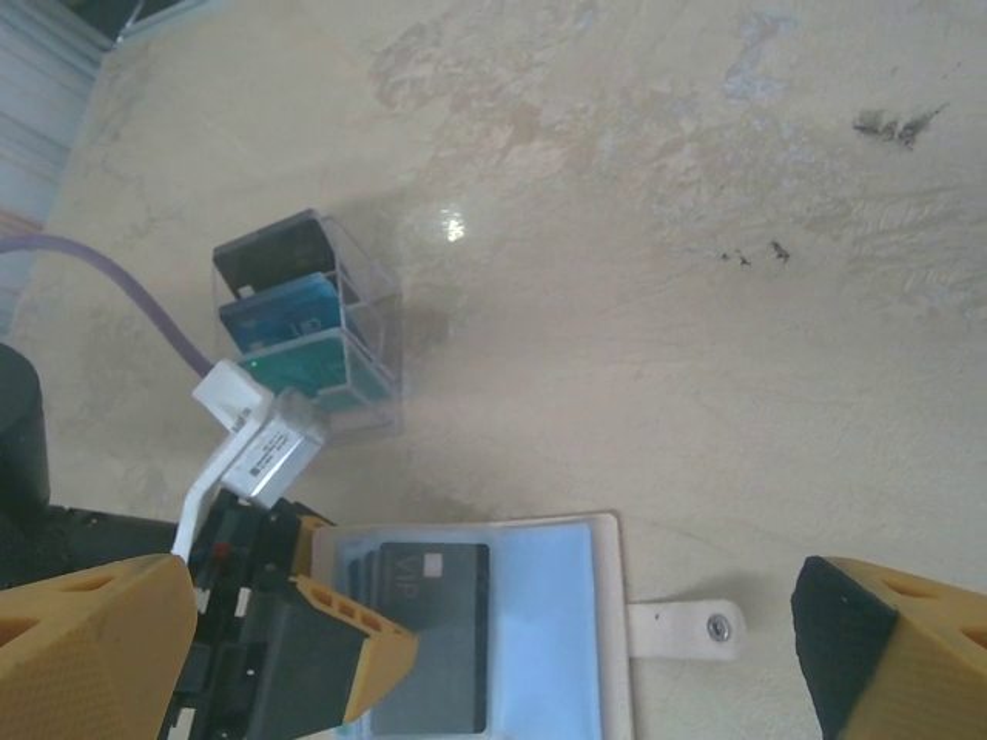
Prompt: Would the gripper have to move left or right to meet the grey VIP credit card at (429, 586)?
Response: left

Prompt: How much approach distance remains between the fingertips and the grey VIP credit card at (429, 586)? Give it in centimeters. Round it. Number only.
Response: 15

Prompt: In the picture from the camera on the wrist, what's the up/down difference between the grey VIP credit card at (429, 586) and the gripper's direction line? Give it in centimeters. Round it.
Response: down: 16

